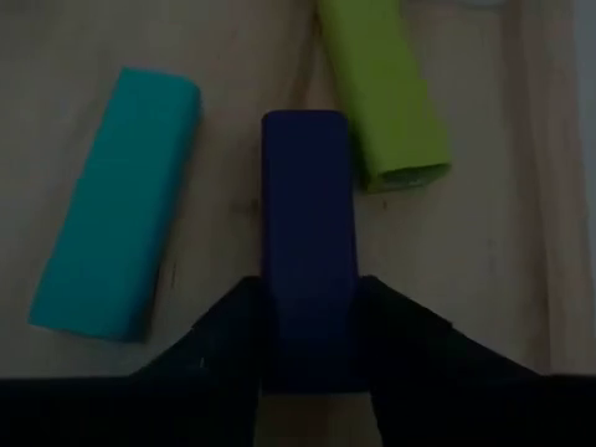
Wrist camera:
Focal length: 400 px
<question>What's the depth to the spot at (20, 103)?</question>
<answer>around 0.12 m</answer>
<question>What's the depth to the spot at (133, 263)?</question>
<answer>around 0.09 m</answer>
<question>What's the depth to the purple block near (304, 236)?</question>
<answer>around 0.10 m</answer>
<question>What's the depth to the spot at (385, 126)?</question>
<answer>around 0.11 m</answer>
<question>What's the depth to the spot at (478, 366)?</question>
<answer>around 0.06 m</answer>
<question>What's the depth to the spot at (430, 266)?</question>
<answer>around 0.11 m</answer>
